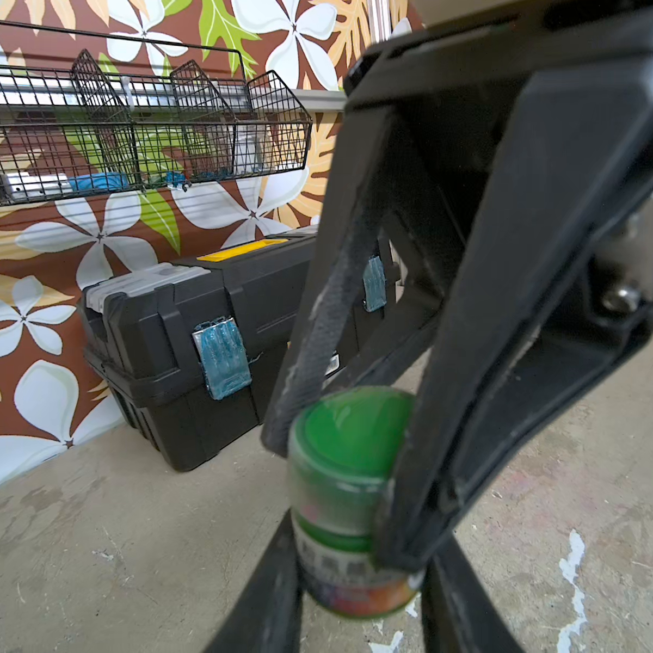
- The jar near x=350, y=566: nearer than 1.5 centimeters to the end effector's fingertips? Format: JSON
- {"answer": false}
